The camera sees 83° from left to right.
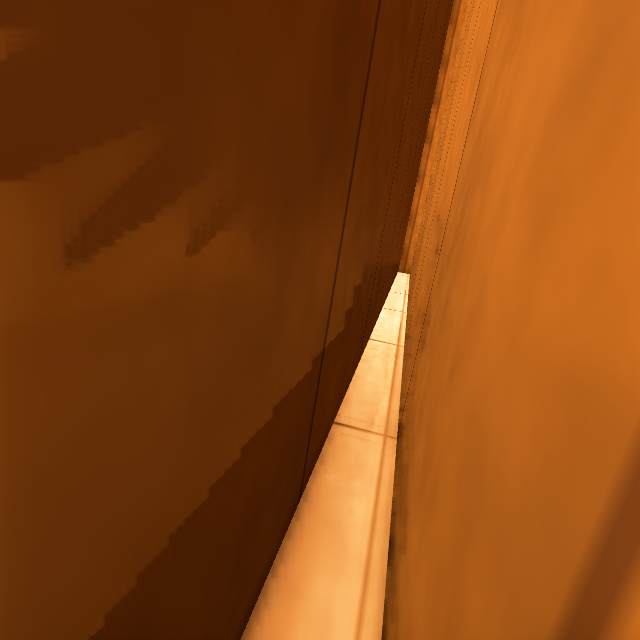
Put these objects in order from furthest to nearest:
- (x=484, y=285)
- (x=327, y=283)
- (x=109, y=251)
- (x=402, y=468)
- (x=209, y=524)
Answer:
(x=402, y=468) > (x=327, y=283) > (x=484, y=285) > (x=209, y=524) > (x=109, y=251)

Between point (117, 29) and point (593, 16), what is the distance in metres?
0.159

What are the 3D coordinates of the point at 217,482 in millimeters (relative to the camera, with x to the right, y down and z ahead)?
(-55, 86, 193)

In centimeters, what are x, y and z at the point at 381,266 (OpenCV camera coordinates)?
(18.8, -16.3, 110.4)

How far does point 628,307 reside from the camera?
0.076 metres

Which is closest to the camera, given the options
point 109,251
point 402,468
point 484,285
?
point 109,251

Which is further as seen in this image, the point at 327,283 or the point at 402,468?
the point at 402,468

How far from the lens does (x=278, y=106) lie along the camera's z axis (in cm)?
17.1

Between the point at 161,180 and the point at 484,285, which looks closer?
the point at 161,180

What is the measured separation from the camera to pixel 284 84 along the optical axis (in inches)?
6.80

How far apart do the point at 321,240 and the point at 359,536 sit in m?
0.359

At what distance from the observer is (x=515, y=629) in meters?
0.095

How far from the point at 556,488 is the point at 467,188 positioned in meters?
0.371

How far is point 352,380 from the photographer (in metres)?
0.891

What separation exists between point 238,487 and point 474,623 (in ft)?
0.483

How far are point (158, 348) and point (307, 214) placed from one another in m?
0.162

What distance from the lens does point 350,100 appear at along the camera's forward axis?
30.5 centimetres

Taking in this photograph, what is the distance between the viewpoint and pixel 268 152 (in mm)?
171

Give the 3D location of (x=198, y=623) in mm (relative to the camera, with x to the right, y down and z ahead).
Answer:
(-70, 174, 208)

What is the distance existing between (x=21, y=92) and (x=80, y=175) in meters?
0.017

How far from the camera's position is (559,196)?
0.127m

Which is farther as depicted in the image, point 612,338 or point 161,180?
point 161,180

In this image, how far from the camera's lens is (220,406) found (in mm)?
177
